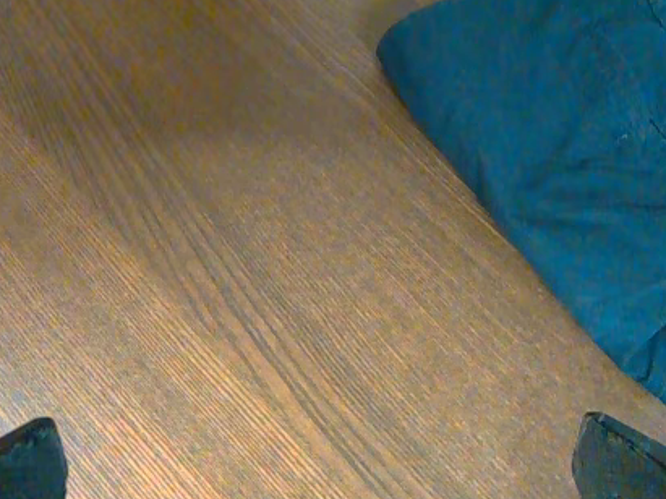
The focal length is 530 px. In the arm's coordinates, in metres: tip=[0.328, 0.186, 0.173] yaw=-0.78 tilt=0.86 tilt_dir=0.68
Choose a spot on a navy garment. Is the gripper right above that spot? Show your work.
Navy garment: pixel (644, 159)
Spot straight below the gripper: (272, 466)
Offset right in the image ≈ 0.216 m
Offset up in the image ≈ 0.178 m
Image right, in the arm's axes = (cos(yaw), sin(yaw)) = (cos(-0.78), sin(-0.78)) = (0.711, -0.703)
Image up, in the arm's axes = (-sin(yaw), cos(yaw)) = (0.703, 0.711)
Move = offset right × image right + offset up × image up = 0.216 × (0.711, -0.703) + 0.178 × (0.703, 0.711) = (0.279, -0.025) m
Goal = tip + move = (0.328, 0.186) + (0.279, -0.025) = (0.607, 0.161) m
Length of the move = √(0.279² + (-0.025)²) = 0.280 m
Lined up (within 0.02 m)? 0.280 ≥ 0.02, so no
